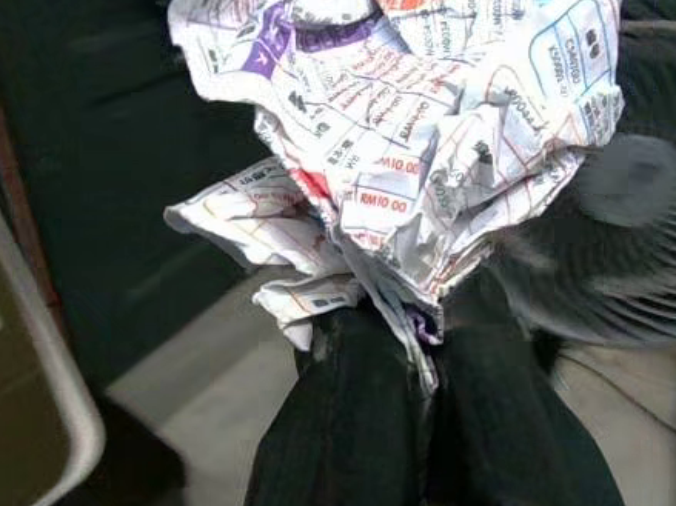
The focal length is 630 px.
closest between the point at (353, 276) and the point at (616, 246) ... The point at (353, 276)
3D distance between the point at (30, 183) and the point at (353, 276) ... 87.6 cm
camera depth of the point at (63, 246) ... 91.4 cm
